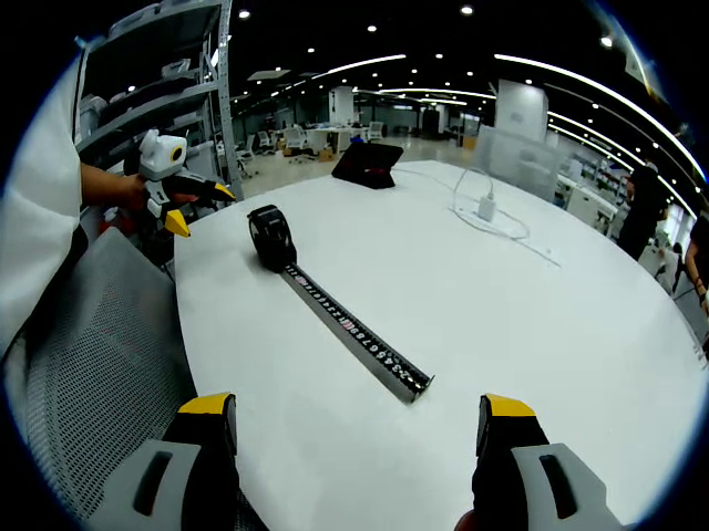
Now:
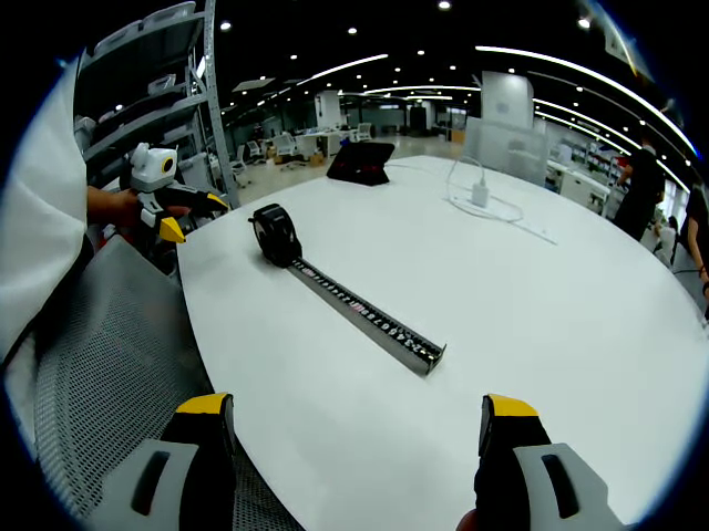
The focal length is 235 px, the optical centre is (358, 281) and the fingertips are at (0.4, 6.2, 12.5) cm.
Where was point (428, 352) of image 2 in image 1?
[415, 381]
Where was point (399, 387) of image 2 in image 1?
[383, 412]
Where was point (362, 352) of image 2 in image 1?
[349, 373]
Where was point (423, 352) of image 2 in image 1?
[410, 380]
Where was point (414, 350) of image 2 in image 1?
[401, 376]
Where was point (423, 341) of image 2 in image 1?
[412, 368]
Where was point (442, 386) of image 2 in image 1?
[426, 415]
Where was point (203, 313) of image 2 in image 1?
[194, 313]
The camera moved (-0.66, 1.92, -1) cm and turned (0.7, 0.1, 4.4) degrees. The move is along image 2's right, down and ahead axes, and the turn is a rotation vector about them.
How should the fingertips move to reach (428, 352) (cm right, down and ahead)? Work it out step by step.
In image 1: (415, 381)
Lens distortion: too large to triangulate
Depth by eye ≈ 19.0 cm
Right of the camera ≈ 6.1 cm
Down from the camera ≈ 6.2 cm
Offset = (right, down, depth) - fingertips = (6.1, 6.2, 19.0) - (0.4, 6.2, 12.5) = (5.7, 0.0, 6.5) cm
If I closed now, would that point be between the fingertips? no
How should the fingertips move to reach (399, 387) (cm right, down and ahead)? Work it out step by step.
In image 1: (383, 412)
Lens distortion: too large to triangulate
Depth by eye ≈ 17.6 cm
Right of the camera ≈ 3.4 cm
Down from the camera ≈ 8.7 cm
Offset = (right, down, depth) - fingertips = (3.4, 8.7, 17.6) - (0.4, 6.2, 12.5) = (3.0, 2.5, 5.1) cm
If I closed now, would that point be between the fingertips? no
